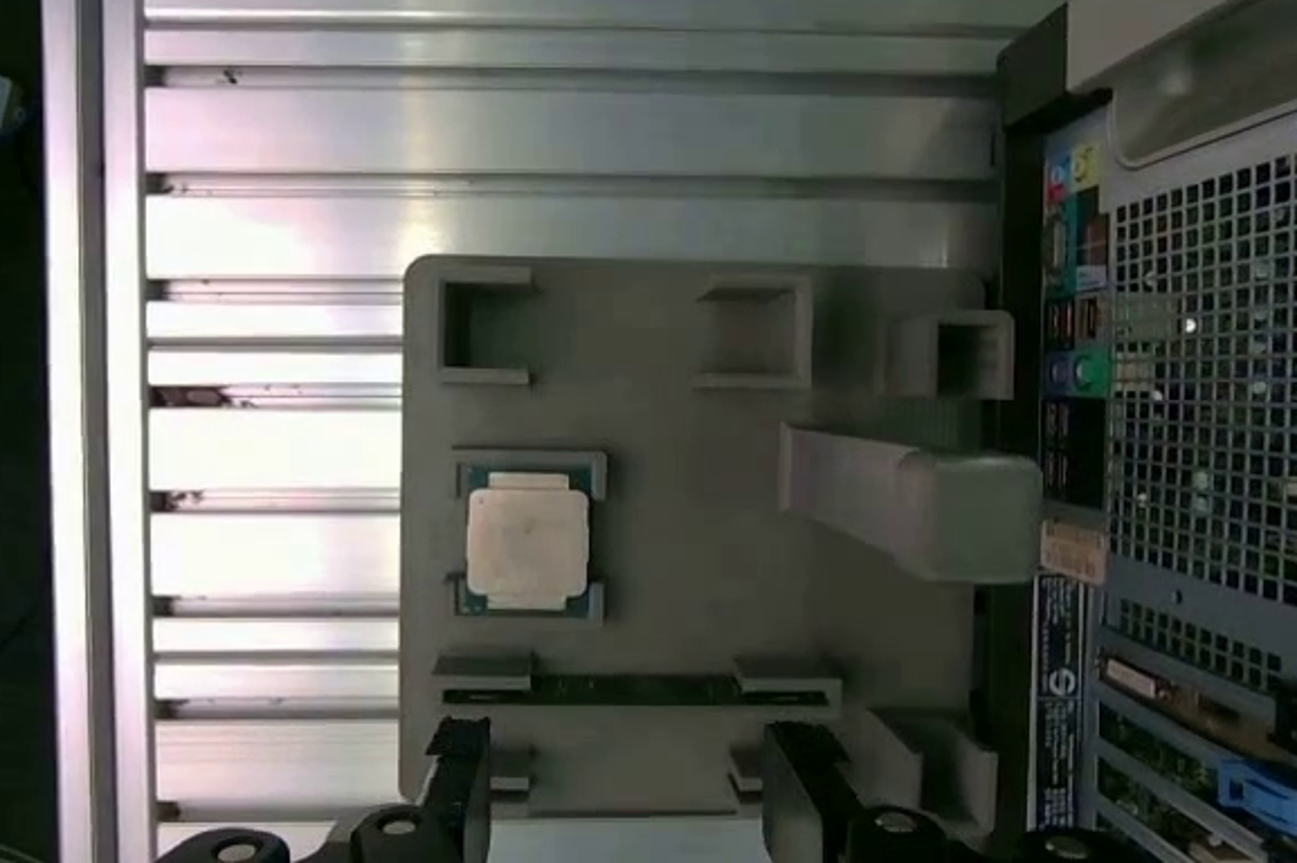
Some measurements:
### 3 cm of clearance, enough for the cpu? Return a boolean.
False

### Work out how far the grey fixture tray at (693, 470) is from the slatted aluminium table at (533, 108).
14.7 cm

